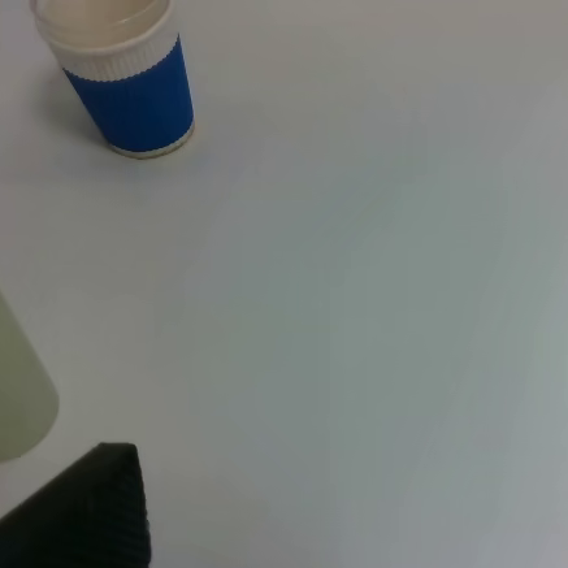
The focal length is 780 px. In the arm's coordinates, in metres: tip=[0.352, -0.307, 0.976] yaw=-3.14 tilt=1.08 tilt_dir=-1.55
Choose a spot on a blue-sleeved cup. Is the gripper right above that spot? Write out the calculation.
Blue-sleeved cup: at (116, 48)
Where the gripper would land: below the picture
Gap right in the picture: about -0.150 m
Gap up in the picture: about 0.316 m
Picture right, in the arm's axes = (cos(yaw), sin(yaw)) = (cos(-3.14), sin(-3.14)) = (-1.000, -0.002)
Picture up, in the arm's axes = (-sin(yaw), cos(yaw)) = (0.002, -1.000)
Move = gap right * picture right + gap up * picture up = -0.150 * (-1.000, -0.002) + 0.316 * (0.002, -1.000) = (0.151, -0.316) m
Goal = tip + move = (0.352, -0.307) + (0.151, -0.316) = (0.503, -0.623) m
Distance to move = sqrt(0.151^2 + (-0.316)^2) = 0.350 m
Lined up (within 0.02 m)? 0.350 >= 0.02, so no
